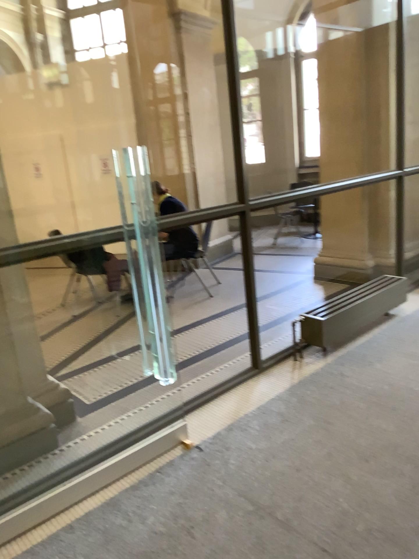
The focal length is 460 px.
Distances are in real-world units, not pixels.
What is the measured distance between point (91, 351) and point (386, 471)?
2497 millimetres

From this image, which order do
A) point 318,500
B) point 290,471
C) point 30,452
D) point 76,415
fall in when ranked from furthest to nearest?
1. point 76,415
2. point 30,452
3. point 290,471
4. point 318,500

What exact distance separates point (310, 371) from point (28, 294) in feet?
6.07

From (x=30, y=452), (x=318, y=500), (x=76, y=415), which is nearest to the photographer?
(x=318, y=500)

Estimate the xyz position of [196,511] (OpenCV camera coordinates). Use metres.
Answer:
(-0.06, 1.00, 1.98)

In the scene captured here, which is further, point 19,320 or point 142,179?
point 19,320

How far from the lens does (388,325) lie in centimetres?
374

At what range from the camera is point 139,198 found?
83.3 inches

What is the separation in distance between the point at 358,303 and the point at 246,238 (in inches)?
45.9

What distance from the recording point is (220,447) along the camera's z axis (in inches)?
94.0

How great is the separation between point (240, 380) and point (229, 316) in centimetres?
134

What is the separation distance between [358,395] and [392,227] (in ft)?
6.88

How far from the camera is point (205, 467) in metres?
2.25

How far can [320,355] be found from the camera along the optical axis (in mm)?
3275

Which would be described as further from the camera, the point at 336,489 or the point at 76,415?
the point at 76,415

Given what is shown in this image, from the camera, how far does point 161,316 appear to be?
227 centimetres

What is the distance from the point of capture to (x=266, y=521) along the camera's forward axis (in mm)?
1886

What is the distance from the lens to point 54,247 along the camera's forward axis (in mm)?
2123

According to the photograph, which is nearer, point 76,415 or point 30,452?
point 30,452

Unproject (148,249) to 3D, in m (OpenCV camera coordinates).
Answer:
(-0.29, -0.14, 2.16)

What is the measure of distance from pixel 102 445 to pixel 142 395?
1.96 ft

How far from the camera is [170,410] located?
278 centimetres

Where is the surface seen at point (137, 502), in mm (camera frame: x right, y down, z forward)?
(-326, 1003, 2068)
